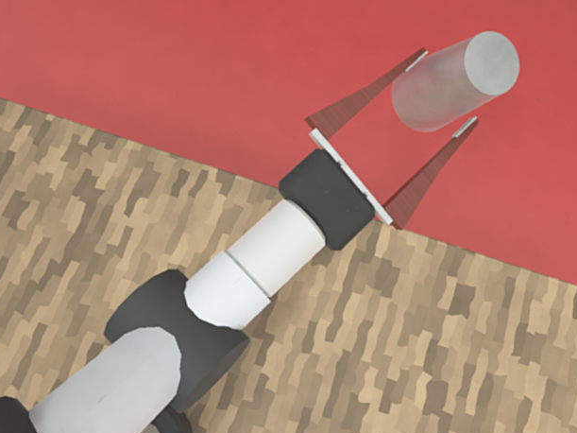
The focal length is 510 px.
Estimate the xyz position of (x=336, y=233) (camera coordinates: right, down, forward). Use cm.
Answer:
(3.9, 1.4, 41.6)

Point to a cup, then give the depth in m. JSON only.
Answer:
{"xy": [454, 81], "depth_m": 0.408}

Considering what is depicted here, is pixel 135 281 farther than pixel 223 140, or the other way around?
pixel 223 140

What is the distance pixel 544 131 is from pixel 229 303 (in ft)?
3.719

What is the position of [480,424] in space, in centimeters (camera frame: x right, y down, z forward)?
(19.3, 20.9, 50.0)

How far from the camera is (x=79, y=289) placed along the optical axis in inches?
22.29

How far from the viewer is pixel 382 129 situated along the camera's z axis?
50.07 inches

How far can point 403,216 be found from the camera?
1.425 ft

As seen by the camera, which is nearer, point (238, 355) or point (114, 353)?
point (114, 353)

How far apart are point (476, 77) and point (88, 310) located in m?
0.448

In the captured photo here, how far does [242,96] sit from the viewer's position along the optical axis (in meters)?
1.321

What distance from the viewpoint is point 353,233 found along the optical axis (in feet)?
1.381

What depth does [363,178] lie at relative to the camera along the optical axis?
4.062 ft

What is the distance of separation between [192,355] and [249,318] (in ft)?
0.181

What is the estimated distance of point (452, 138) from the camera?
0.455 metres

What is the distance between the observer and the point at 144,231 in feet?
1.904

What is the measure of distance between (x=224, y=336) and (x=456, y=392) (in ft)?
0.895

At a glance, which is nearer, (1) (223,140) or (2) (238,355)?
(2) (238,355)
